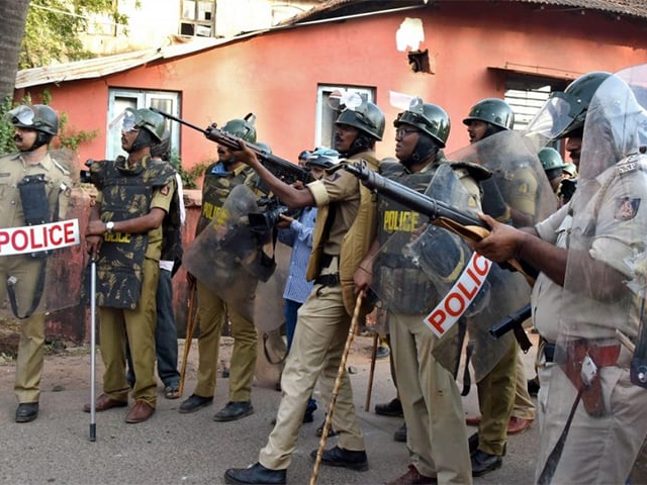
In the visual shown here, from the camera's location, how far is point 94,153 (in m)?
12.1

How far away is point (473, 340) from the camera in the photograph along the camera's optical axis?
4.00m

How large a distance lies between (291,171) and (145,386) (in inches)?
72.8

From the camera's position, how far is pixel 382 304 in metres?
4.36

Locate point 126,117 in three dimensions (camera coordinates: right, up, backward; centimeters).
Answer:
(-140, 89, -564)

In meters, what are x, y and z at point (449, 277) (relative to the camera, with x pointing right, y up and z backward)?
(0.60, -0.17, -3.84)

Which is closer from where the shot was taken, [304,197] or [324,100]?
[304,197]

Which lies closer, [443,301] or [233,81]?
[443,301]

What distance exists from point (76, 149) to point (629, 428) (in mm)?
10475

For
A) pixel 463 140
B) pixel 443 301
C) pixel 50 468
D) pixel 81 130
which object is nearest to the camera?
pixel 443 301

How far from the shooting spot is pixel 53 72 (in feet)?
38.5

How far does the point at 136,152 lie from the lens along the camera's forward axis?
18.6 ft

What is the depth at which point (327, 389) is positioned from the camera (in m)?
4.95

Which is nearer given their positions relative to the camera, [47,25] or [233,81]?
[233,81]

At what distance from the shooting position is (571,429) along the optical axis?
2664mm

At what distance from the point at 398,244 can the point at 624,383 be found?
1.78 m

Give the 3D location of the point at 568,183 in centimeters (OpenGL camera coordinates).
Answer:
(175, 42, -575)

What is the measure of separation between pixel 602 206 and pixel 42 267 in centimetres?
409

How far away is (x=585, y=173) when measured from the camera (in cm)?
269

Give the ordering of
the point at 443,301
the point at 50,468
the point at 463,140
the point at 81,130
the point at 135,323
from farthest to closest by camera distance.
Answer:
the point at 463,140, the point at 81,130, the point at 135,323, the point at 50,468, the point at 443,301

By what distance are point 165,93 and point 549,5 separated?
22.4 feet

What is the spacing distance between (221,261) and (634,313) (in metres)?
3.50

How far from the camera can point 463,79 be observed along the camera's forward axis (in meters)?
14.0
